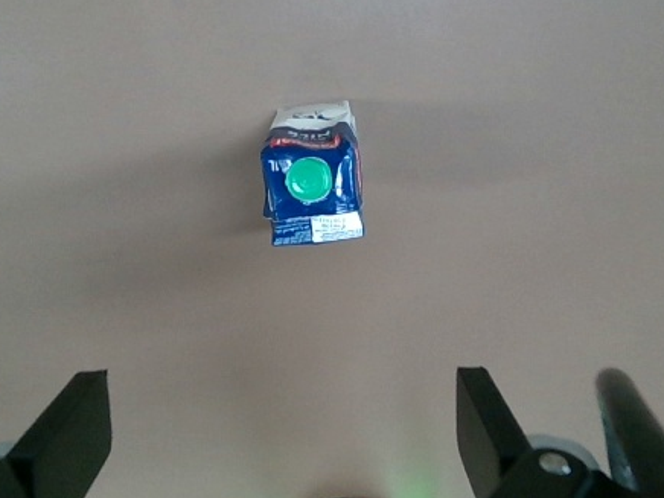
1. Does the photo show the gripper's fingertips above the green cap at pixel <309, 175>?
No
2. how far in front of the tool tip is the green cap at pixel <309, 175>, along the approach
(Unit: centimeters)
Roughly 26.4 centimeters
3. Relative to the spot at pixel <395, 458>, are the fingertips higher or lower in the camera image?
Higher
